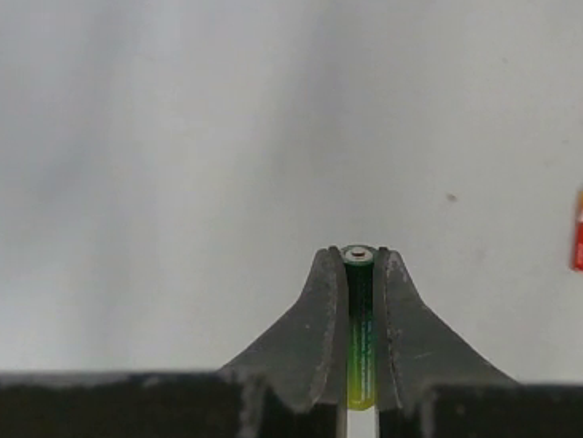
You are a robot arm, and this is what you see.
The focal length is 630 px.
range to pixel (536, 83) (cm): 34
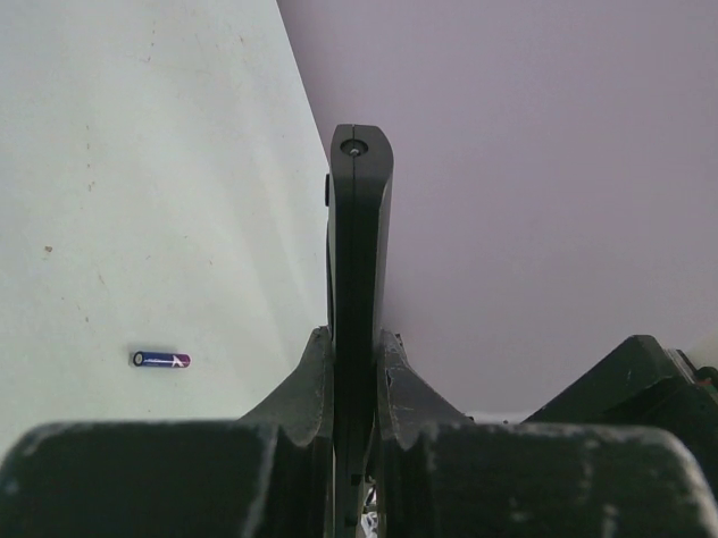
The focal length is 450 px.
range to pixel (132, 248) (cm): 32
